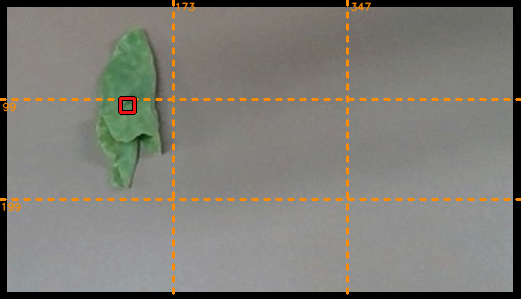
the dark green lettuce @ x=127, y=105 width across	53 millimeters
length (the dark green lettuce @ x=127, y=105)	131 millimeters
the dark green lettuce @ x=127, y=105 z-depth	582 millimeters
